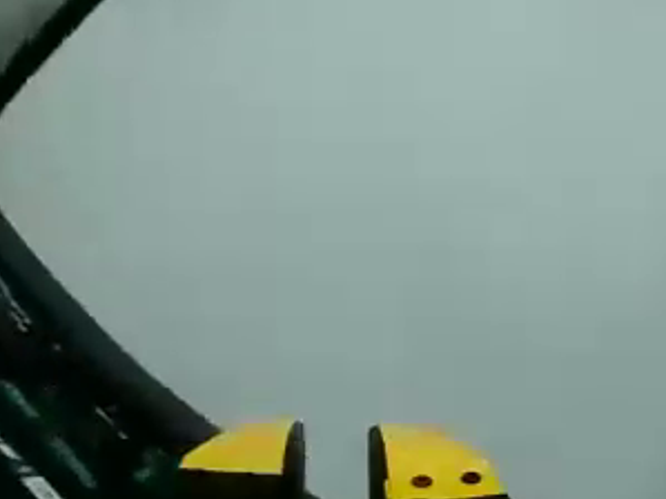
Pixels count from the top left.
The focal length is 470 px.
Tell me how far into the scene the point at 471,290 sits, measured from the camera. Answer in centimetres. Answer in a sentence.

The depth is 60.5 centimetres.

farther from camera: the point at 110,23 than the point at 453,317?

Yep

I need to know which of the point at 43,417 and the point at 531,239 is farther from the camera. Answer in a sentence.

The point at 531,239 lies farther out.

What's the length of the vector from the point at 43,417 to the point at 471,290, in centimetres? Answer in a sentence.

My estimate is 51.7 centimetres.

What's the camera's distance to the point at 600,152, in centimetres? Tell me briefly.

Roughly 63.1 centimetres.

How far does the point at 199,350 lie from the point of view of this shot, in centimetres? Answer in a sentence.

I'd say 63.2 centimetres.

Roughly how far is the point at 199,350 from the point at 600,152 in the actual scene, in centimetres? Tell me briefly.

Looks like 66.4 centimetres.

